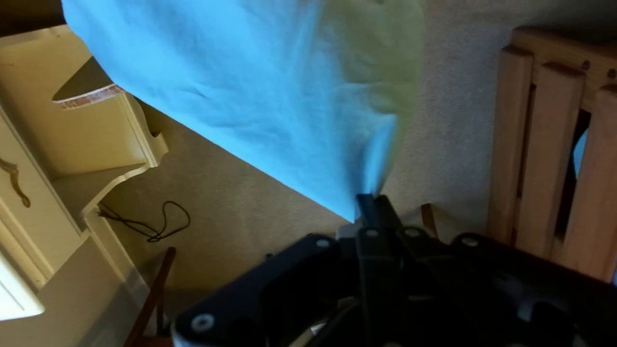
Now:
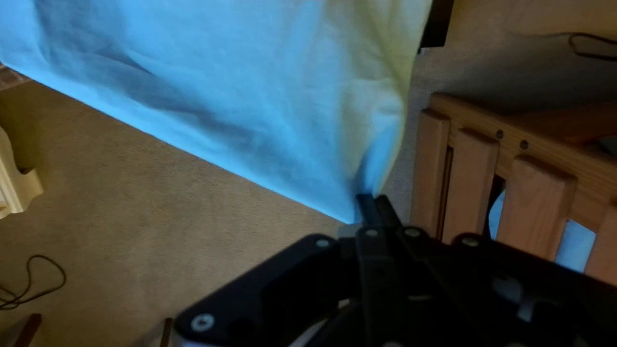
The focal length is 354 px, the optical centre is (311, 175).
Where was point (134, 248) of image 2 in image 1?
[238, 195]
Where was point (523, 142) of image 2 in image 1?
[611, 71]
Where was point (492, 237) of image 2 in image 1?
[577, 174]
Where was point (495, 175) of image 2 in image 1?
[581, 110]
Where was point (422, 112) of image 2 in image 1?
[503, 50]
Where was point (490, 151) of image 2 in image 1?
[575, 85]
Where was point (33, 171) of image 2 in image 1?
[161, 134]
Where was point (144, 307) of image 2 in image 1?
[250, 244]
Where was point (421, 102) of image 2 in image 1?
[501, 40]
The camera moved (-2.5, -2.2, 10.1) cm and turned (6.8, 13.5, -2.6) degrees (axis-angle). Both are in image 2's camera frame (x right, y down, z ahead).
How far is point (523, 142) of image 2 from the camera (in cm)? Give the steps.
In image 1: (611, 71)
Lens distortion: small
With the camera's turn undone = (611, 71) rotated by (-6.8, -13.5, 2.6) degrees = (488, 137)
Parallax in x = 488 - 523 = -35 px
Pixels from centre = 488 - 311 = 177 px
Depth = (focal length * move right - pixels from centre * move ahead) / parallax = (354 * (-2.5) - 177 * 10.1) / (-35) = (-885 - 1787.7) / (-35) = -2672.7 / (-35) = 76.4 cm
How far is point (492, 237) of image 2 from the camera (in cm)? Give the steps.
In image 1: (577, 174)
Lens distortion: small
With the camera's turn undone = (577, 174) rotated by (-6.8, -13.5, 2.6) degrees = (465, 223)
Parallax in x = 465 - 492 = -27 px
Pixels from centre = 465 - 311 = 154 px
Depth = (focal length * move right - pixels from centre * move ahead) / parallax = (354 * (-2.5) - 154 * 10.1) / (-27) = (-885 - 1555.4) / (-27) = -2440.4 / (-27) = 90.4 cm
